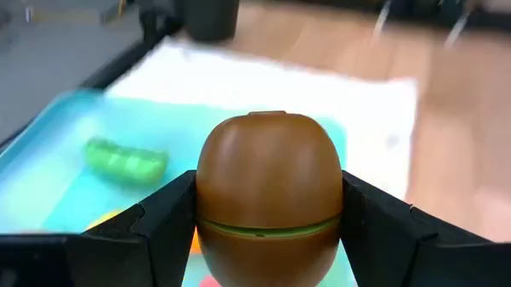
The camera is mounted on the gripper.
<question>Would you say the green pod near <133, 165> is left or right of the gripper?</question>
<answer>left</answer>
<question>Estimate how much forward motion is left before the fingertips draw even with the green pod near <133, 165>. Measure in metres. A rough figure will do.</question>
<answer>0.12</answer>
